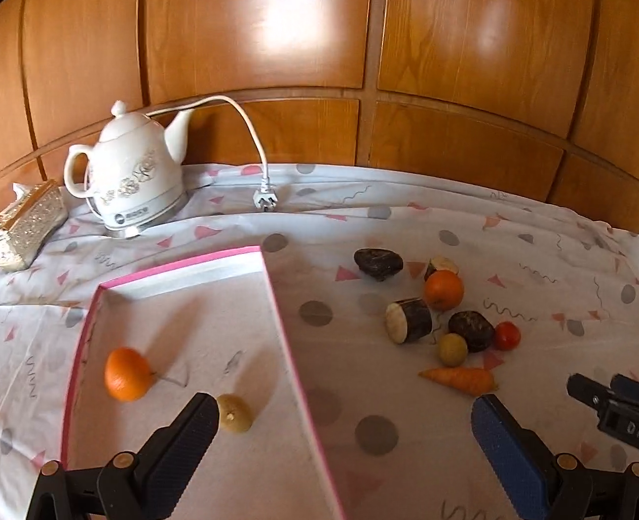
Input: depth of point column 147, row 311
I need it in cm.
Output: around 26.7 centimetres
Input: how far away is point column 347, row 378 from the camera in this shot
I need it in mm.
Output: around 217 millimetres
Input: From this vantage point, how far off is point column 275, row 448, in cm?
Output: around 16.9 centimetres
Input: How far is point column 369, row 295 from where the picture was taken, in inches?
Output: around 11.5 inches
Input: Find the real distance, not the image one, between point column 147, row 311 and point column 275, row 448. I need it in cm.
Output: around 18.8 centimetres
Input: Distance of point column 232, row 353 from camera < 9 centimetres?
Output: no
